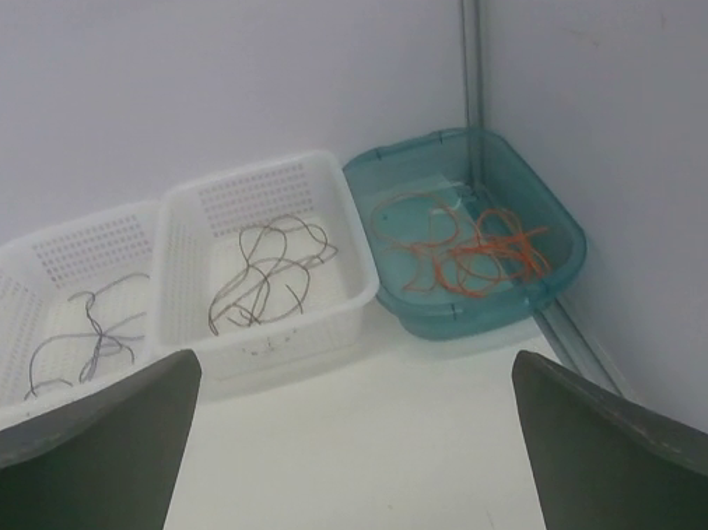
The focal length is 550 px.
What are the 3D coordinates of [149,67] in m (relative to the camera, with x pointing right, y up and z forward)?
(-0.266, 0.255, 0.722)

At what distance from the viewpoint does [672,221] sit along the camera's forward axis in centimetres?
46.3

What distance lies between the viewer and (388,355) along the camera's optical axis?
25.65 inches

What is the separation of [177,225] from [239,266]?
0.11 metres

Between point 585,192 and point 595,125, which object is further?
point 585,192

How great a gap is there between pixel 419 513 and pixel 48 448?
1.597ft

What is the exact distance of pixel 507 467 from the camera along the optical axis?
52.0cm

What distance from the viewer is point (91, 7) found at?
26.27 inches

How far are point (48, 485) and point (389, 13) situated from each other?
0.76m

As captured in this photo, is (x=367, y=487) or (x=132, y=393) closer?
(x=132, y=393)

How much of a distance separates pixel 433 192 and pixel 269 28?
1.116 ft

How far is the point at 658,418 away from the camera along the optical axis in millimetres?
90

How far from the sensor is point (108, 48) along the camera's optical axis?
27.48 inches

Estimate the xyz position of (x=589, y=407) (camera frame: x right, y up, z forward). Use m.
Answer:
(0.043, -0.026, 0.098)

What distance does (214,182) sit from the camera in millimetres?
829

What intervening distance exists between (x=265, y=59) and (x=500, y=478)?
1.947 ft

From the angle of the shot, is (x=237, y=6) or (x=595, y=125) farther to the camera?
(x=237, y=6)

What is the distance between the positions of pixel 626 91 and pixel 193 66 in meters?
0.53

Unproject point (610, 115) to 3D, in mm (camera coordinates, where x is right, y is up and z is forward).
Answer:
(240, 140, 516)

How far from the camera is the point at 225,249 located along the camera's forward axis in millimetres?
853

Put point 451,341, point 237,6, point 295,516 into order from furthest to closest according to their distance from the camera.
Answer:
1. point 237,6
2. point 451,341
3. point 295,516

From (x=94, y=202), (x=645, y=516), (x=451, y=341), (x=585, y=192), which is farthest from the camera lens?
(x=94, y=202)

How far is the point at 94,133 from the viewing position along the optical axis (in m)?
0.76
